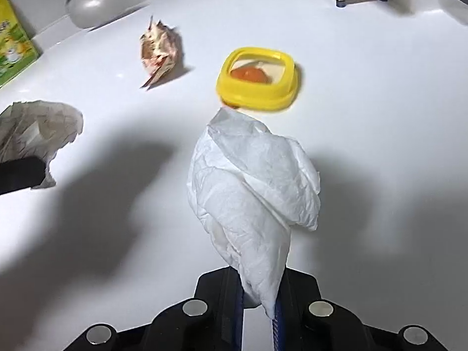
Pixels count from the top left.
the yellow lid at <277, 95>, width
Measure in inches.
2.7in.
What's the distance to the yellow lid at <277, 95> from the camera position in inches?
9.7in.
